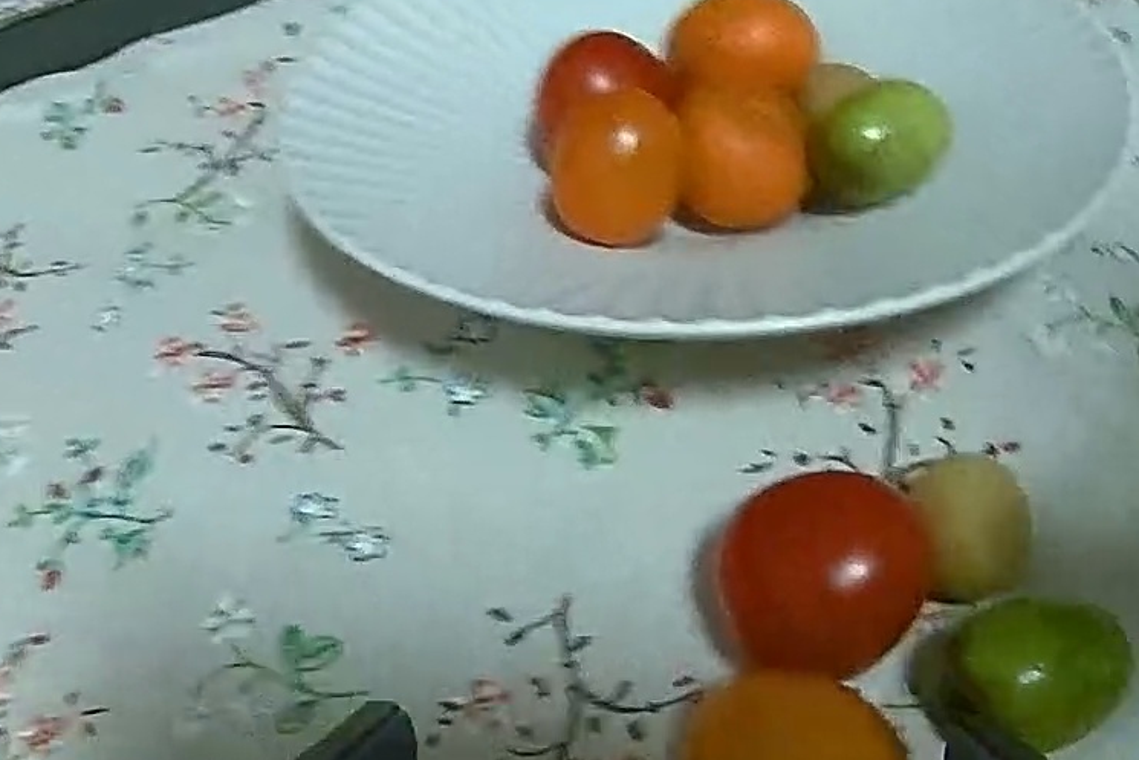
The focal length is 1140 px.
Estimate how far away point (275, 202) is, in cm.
30.0
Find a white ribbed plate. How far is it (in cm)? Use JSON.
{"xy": [408, 107], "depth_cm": 28.3}
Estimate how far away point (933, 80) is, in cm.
29.4
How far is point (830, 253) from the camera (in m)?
0.250
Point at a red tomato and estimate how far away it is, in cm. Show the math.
Location: (826, 563)
Edges: (717, 574), (930, 574)
Size in the image = 930 - 717 = 213 px
True size ≈ 3.6 cm
Depth = focal length × true size / size in the image = 1140 × 3.6 / 213 = 19.3 cm
